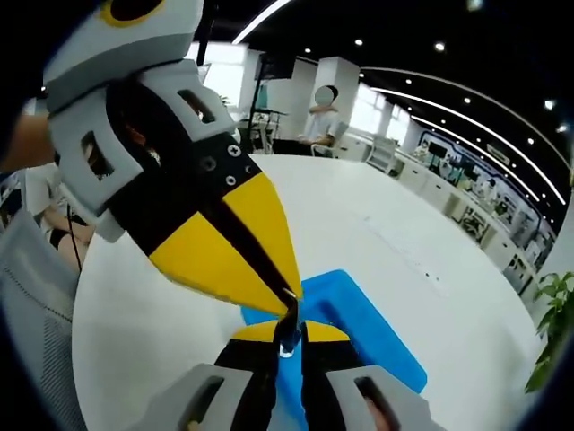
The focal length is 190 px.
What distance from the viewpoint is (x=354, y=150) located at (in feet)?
8.785

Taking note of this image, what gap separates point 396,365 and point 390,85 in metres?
5.141

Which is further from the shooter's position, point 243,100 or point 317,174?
point 243,100

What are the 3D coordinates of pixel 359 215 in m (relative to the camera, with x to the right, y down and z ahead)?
(0.172, -0.033, 0.447)

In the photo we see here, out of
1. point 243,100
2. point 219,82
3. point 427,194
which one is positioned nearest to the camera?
point 427,194

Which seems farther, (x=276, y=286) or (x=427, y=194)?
(x=427, y=194)

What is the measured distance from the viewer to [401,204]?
0.593 m

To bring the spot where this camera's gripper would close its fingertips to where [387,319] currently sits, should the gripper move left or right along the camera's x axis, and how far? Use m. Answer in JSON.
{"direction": "right", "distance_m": 0.135}

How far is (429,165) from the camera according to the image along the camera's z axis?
341.2cm

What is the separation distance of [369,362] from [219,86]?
4304mm

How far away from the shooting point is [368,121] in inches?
162.29

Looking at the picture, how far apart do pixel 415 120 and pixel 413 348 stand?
6565mm

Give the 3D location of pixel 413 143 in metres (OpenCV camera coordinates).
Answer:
(3.782, -2.588, 4.445)

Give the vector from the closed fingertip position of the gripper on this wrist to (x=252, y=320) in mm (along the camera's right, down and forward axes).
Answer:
(-35, 15, 19)

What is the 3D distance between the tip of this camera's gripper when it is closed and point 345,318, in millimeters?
107

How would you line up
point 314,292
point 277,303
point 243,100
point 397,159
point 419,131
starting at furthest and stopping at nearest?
point 419,131, point 243,100, point 397,159, point 314,292, point 277,303

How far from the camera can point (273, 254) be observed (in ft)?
0.206

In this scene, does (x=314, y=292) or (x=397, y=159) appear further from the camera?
(x=397, y=159)

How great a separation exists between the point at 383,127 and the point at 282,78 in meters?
4.364

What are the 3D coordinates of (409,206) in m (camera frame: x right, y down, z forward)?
(0.446, -0.083, 0.603)

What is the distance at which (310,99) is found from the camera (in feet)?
11.380

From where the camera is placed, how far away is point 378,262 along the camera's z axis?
0.315 m

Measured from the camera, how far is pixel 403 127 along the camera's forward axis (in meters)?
4.458

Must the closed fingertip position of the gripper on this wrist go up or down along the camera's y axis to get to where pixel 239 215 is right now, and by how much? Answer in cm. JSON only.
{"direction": "up", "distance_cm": 6.6}

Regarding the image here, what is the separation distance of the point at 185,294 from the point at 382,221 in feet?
1.494

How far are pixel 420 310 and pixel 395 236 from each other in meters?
0.204

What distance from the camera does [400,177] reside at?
2160 mm
